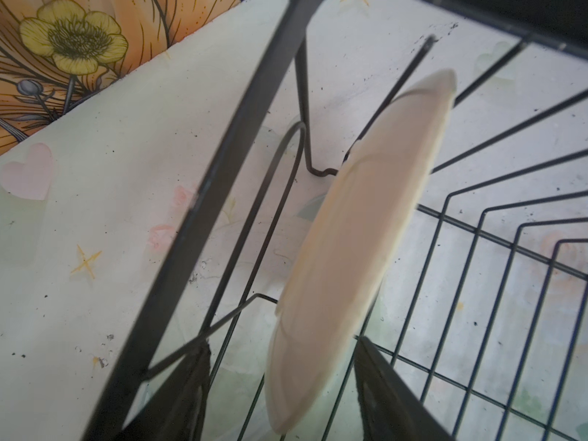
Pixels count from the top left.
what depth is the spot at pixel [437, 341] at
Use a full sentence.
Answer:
The spot at pixel [437, 341] lies at roughly 19.9 cm from the camera.
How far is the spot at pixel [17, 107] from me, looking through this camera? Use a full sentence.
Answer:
The estimated depth of the spot at pixel [17, 107] from the camera is 19.0 cm.
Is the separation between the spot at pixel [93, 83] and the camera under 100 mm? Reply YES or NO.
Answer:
NO.
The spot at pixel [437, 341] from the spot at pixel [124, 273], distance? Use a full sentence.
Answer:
Going straight from the spot at pixel [437, 341] to the spot at pixel [124, 273] covers 25.8 cm.
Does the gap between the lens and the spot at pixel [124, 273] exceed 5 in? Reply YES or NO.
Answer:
YES.
